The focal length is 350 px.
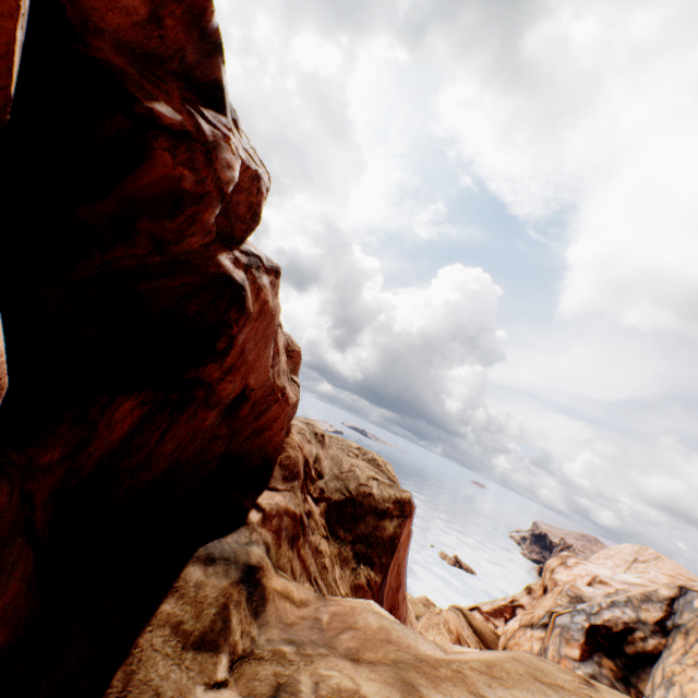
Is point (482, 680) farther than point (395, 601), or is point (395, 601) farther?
point (395, 601)

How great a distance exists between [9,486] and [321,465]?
12086 millimetres

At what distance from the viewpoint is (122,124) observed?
4.80 m

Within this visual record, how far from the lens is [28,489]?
4.39 metres

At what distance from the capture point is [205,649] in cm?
549

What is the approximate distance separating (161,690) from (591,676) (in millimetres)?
24847

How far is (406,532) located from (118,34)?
16977 mm

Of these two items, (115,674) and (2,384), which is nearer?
(2,384)

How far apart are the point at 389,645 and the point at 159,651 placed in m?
3.71

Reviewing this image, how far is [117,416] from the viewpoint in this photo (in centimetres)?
568

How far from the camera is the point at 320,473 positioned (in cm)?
1467

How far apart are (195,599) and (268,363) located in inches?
228

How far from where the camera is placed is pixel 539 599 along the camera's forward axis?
33844 mm

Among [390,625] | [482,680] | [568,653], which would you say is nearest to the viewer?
[482,680]

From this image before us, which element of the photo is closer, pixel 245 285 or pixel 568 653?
pixel 245 285

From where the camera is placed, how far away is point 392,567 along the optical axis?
538 inches

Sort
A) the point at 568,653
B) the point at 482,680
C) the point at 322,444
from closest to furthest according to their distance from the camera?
the point at 482,680 → the point at 322,444 → the point at 568,653

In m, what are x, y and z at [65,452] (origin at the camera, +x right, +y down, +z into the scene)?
(-4.01, 1.46, 4.95)

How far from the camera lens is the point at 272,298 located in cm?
928

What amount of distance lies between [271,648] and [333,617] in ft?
4.85

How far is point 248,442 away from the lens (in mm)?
10680

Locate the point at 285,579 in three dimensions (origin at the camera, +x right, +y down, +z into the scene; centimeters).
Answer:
(-147, 532, 805)

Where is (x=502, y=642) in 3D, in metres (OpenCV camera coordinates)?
(12.64, 24.24, 28.78)
